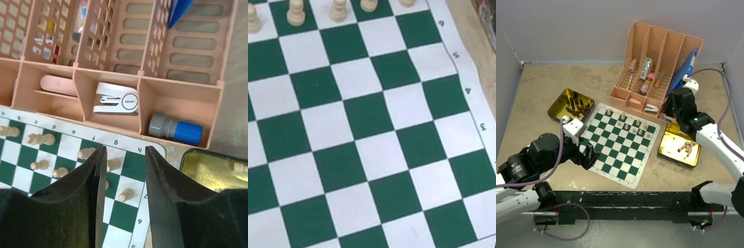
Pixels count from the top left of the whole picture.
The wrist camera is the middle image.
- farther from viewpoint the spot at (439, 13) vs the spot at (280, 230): spot at (439, 13)
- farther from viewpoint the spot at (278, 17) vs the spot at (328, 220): spot at (278, 17)
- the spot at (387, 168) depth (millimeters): 389
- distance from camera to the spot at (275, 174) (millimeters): 372
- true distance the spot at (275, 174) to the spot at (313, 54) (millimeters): 114
